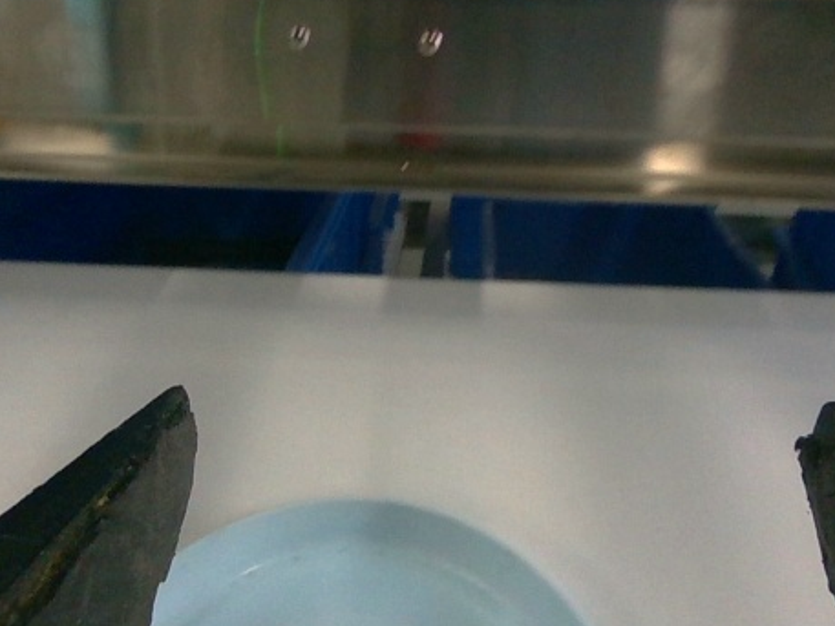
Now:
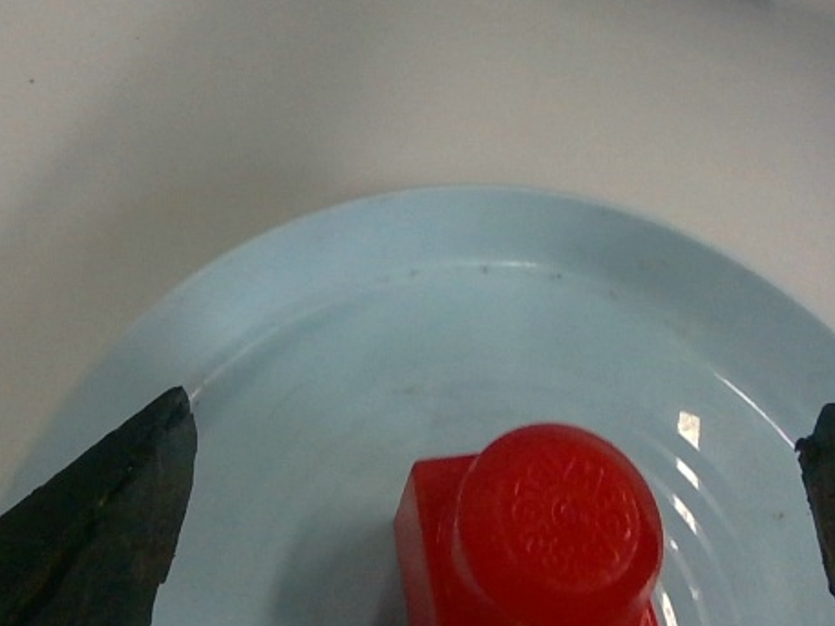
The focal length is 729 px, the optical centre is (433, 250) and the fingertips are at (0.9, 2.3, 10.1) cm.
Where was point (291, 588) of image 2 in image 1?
out of view
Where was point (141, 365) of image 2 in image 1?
out of view
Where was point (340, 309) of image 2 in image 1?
[207, 609]
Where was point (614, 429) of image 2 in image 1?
out of view
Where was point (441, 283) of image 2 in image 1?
[271, 574]
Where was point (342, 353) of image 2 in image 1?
out of view
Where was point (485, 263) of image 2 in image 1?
[296, 554]
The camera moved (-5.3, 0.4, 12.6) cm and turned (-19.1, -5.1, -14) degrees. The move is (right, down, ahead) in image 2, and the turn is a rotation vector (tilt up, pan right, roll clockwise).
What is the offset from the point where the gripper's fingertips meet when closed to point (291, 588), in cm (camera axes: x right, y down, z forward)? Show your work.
In image 1: out of view, so can't triangulate
Depth by eye ≈ 13.4 cm
Right of the camera = (x − centre x) × depth / focal length = (291 − 433) × 13.4 / 729 = -2.6 cm
Down from the camera = (y − centre y) × depth / focal length = (588 − 250) × 13.4 / 729 = 6.2 cm
From the fingertips = (right, down, depth) − fingertips = (-2.6, 6.2, 13.4) − (0.9, 2.3, 10.1) = (-3.5, 3.9, 3.3) cm
If I closed now, would that point be between the fingertips? no
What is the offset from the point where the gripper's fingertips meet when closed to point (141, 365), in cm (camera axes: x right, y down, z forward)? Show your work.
In image 1: out of view, so can't triangulate
Depth by eye ≈ 14.0 cm
Right of the camera = (x − centre x) × depth / focal length = (141 − 433) × 14.0 / 729 = -5.6 cm
Down from the camera = (y − centre y) × depth / focal length = (365 − 250) × 14.0 / 729 = 2.2 cm
From the fingertips = (right, down, depth) − fingertips = (-5.6, 2.2, 14.0) − (0.9, 2.3, 10.1) = (-6.5, -0.1, 3.9) cm
If I closed now, would that point be between the fingertips? no
